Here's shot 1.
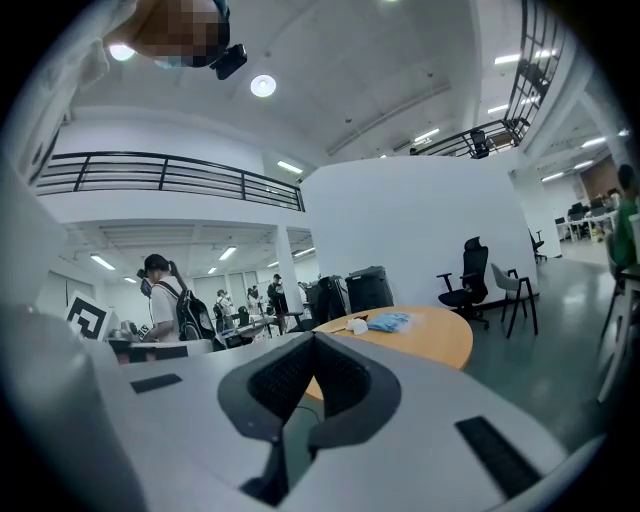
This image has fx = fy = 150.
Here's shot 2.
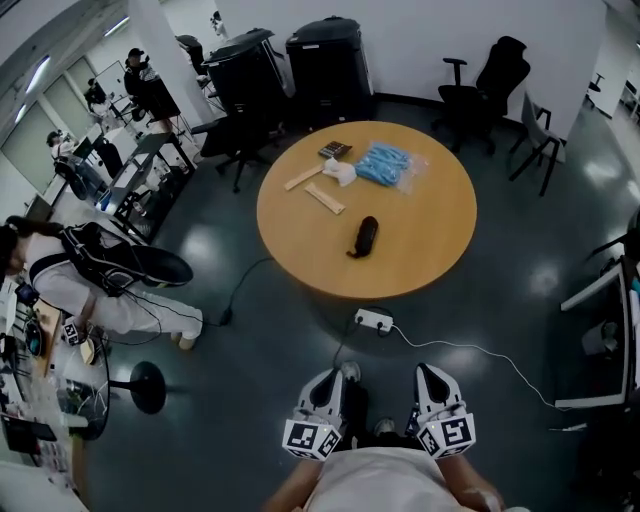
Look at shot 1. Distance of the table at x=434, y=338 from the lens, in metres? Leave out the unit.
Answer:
0.52
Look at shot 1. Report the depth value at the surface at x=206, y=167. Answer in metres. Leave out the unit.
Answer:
2.26
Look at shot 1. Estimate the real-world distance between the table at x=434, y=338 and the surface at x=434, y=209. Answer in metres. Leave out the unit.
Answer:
2.15
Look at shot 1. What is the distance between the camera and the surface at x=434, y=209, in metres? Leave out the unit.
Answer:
1.91
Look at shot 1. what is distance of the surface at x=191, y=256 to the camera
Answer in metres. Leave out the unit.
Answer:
3.54
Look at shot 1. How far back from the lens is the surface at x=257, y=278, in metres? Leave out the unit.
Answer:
6.06
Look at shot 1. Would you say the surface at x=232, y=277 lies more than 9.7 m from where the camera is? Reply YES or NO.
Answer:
NO
